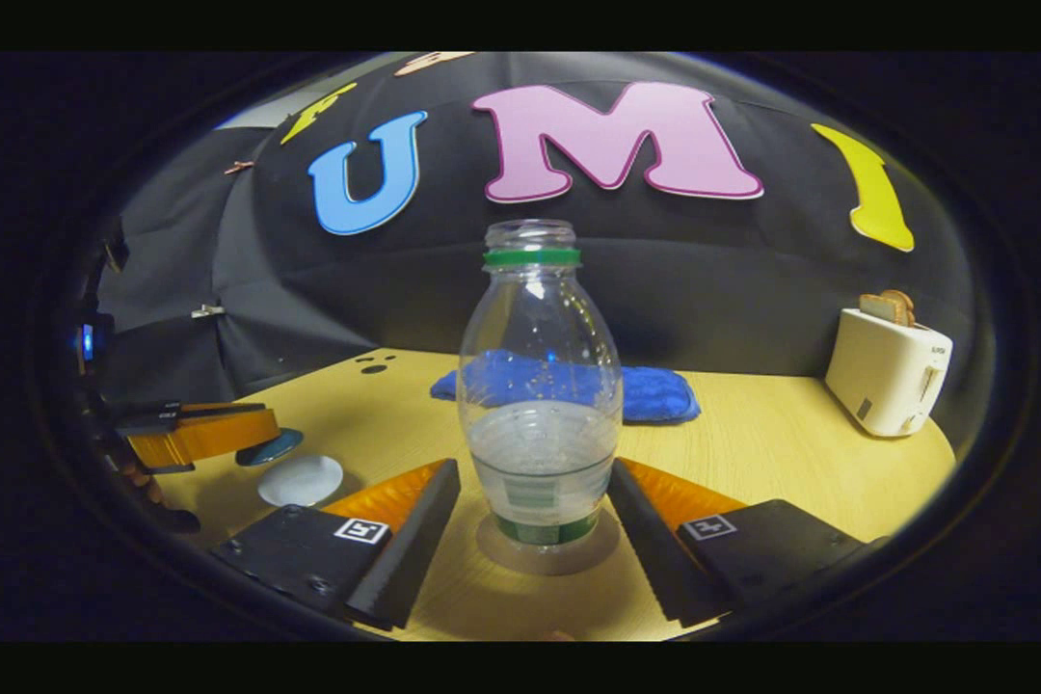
Quick check: the bottle wider than 0.1 m? -> no
How far does the bottle lie from the point of view of this shot (m)? Just the number. -> 0.095
